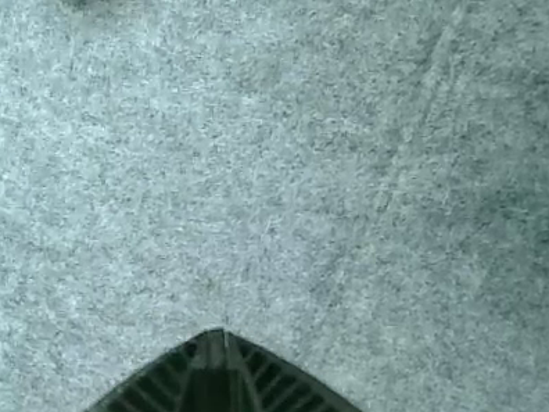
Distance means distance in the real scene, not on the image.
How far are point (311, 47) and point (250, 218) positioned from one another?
0.073 m

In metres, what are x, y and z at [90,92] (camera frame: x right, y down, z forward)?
(-0.080, -0.049, 0.273)

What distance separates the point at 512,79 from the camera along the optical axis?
0.791ft

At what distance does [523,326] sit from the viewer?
23.7cm

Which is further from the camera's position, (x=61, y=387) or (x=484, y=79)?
(x=61, y=387)

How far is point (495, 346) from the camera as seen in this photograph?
9.39 inches

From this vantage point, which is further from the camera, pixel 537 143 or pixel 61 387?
pixel 61 387

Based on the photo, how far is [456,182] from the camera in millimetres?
244

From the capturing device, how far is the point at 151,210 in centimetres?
26.8

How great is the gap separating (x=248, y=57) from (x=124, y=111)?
0.059 m

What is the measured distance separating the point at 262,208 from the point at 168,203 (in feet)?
0.135

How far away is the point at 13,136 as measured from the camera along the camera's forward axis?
0.919 ft

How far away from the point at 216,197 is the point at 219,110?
0.119ft

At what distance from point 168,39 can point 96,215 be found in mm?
81

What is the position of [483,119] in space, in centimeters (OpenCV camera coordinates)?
(7.9, -3.3, 24.3)

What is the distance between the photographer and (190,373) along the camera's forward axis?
0.116 metres

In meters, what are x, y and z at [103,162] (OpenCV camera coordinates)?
(-0.074, -0.019, 0.272)

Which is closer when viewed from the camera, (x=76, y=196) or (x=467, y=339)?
(x=467, y=339)

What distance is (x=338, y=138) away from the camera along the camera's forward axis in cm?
25.3

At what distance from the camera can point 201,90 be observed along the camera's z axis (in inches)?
10.38

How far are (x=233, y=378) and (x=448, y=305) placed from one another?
0.145 meters
